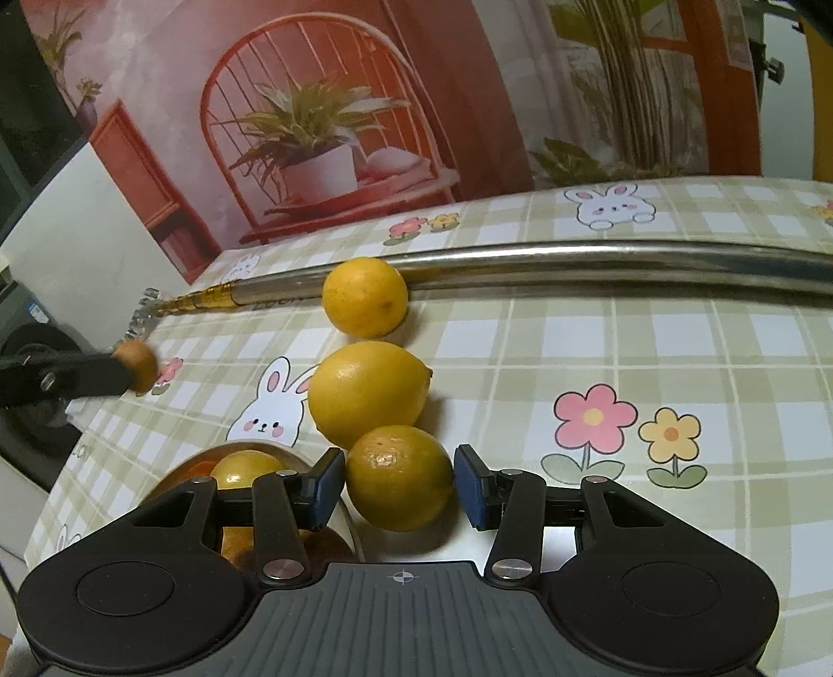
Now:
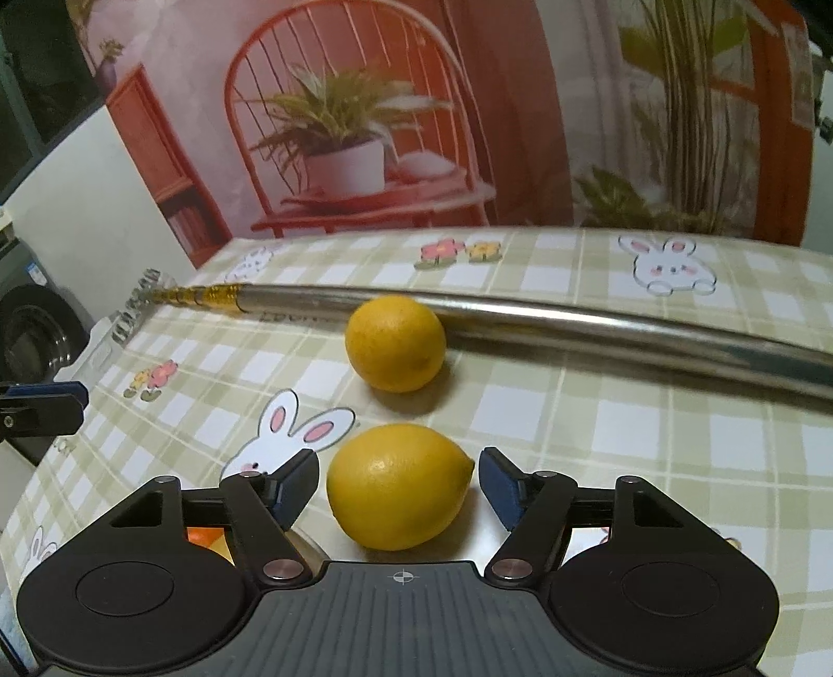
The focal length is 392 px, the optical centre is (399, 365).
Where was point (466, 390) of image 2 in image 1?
[430, 328]
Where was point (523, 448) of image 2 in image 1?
[481, 364]
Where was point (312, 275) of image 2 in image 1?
[296, 266]
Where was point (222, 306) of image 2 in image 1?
[219, 304]
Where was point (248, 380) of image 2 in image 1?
[246, 358]
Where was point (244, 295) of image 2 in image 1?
[237, 289]
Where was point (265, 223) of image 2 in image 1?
[252, 235]
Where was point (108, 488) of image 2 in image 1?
[126, 473]
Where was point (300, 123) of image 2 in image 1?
[273, 137]
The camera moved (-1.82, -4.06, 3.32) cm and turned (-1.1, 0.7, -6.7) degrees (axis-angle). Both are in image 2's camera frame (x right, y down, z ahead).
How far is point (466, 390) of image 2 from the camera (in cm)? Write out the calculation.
Match in image 1: (430, 328)
Lens distortion: small
Without the rotation = (430, 328) rotated by (1.1, -0.7, 6.7) degrees = (430, 324)
Shift in y = 324 - 390 = -66 px
Pixels from centre = 324 - 365 = -41 px
Depth = (focal length · move down - pixels from centre · move ahead) / shift = (392 · (-4.06) - (-41) · 3.32) / (-66) = (-1591.52 - (-136.12)) / (-66) = -1455.4 / (-66) = 22.1 cm
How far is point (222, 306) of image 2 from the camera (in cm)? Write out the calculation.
Match in image 1: (219, 304)
Lens distortion: too large to triangulate
Depth by eye ≈ 37.3 cm
